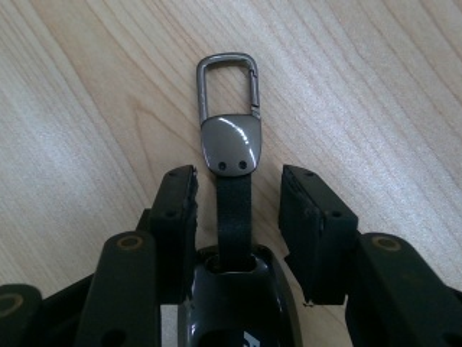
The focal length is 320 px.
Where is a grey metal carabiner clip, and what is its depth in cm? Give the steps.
Location: (230, 130)
Opposite edges: (226, 54), (233, 175)
Span in the image = √((233 - 226)² + (175 - 54)²) = 121 px
Real span ≈ 4.2 cm
Distance = focal length × real span / span in the image = 320 × 4.2 / 121 = 11.1 cm
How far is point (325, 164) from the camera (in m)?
0.112
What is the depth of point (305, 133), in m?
0.112
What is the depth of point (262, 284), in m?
0.097
